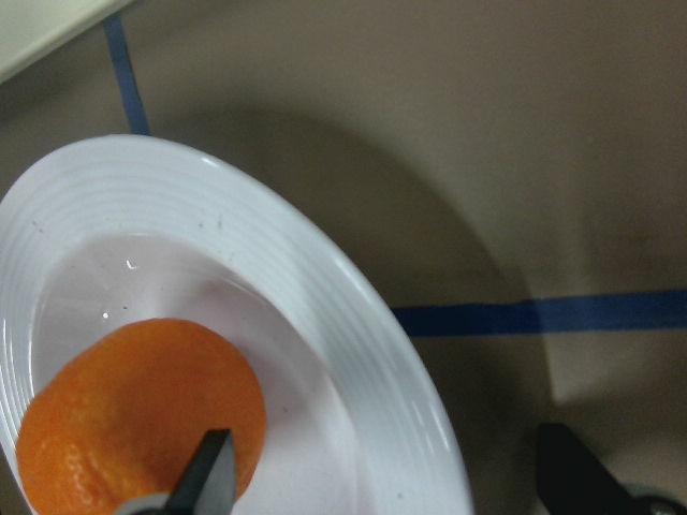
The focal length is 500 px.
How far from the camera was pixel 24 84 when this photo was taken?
21.9cm

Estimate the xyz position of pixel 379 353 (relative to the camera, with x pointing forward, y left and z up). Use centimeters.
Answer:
(12.8, -0.9, -2.5)

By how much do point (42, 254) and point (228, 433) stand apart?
110 millimetres

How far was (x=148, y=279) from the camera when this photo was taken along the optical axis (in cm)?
18.8

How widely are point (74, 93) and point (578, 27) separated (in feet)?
0.62

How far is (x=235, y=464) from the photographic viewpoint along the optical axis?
150mm

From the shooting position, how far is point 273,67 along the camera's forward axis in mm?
159

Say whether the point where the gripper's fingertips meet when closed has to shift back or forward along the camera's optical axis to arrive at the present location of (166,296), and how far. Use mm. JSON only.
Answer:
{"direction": "forward", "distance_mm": 32}

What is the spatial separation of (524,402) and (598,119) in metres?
0.08

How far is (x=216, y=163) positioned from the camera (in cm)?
13.6

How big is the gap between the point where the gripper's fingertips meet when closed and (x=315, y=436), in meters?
0.03

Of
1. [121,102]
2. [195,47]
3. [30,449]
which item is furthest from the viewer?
[121,102]

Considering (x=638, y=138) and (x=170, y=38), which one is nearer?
(x=638, y=138)

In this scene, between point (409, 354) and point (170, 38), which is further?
point (170, 38)

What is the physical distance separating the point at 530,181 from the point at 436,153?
27 mm

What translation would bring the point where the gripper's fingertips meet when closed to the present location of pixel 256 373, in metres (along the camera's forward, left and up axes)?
(0.024, 0.045, 0.015)

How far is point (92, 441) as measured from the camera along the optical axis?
13.1 cm

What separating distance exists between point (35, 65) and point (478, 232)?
19.8cm

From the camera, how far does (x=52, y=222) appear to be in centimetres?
18.1

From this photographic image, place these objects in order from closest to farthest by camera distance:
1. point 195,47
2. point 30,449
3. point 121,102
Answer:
point 30,449, point 195,47, point 121,102

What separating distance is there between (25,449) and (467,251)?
0.449ft

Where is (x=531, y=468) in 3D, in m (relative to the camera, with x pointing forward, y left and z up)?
(0.150, -0.056, -0.063)

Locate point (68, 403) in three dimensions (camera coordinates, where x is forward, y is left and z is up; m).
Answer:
(0.137, 0.076, -0.040)

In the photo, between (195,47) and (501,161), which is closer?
(501,161)

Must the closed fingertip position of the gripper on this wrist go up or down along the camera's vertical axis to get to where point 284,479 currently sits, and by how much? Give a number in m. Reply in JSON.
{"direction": "down", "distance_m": 0.028}

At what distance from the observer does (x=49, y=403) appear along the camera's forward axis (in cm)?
14.0

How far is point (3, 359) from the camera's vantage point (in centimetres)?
21.9
